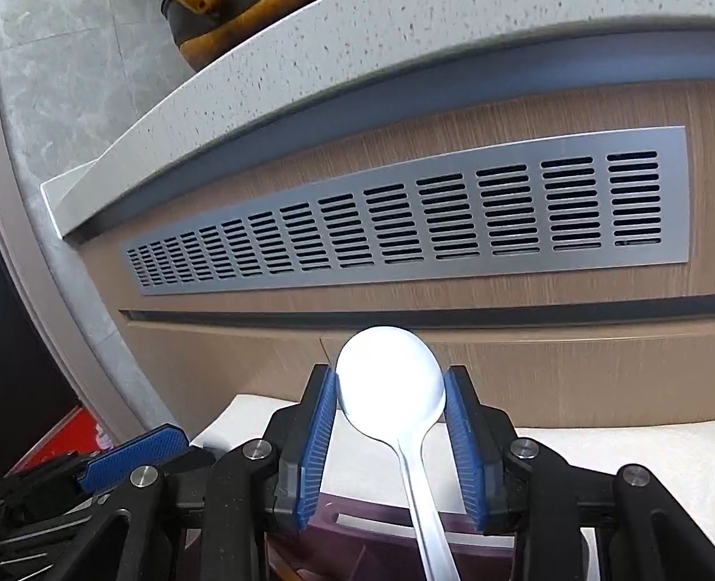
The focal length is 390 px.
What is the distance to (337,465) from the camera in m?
0.31

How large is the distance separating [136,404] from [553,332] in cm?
72.2

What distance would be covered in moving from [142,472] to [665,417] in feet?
1.04

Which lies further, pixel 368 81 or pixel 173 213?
pixel 173 213

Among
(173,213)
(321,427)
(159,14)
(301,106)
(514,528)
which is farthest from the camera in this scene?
(159,14)

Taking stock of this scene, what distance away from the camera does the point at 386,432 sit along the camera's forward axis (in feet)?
0.39

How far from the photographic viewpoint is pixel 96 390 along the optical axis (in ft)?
1.86

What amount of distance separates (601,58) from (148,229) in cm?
44.7

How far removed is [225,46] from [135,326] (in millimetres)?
452

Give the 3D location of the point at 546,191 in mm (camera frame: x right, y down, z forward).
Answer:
(103, -54, 188)

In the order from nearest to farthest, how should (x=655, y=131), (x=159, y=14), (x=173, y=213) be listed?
1. (x=655, y=131)
2. (x=173, y=213)
3. (x=159, y=14)

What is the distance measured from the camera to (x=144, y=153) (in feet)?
0.97

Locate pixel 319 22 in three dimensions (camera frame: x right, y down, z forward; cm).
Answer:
(-2.4, -14.5, 17.2)

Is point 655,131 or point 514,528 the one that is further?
point 655,131

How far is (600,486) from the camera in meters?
0.06

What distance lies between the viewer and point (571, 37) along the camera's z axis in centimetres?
13.6

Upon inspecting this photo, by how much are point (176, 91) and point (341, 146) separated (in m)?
0.14

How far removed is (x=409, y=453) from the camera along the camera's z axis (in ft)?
0.37

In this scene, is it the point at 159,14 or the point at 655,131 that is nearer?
the point at 655,131

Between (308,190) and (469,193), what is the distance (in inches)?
4.44

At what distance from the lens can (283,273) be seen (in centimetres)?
31.8

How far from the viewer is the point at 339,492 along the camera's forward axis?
11.21 inches

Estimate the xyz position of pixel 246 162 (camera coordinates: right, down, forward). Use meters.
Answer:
(-0.087, -0.098, 0.278)
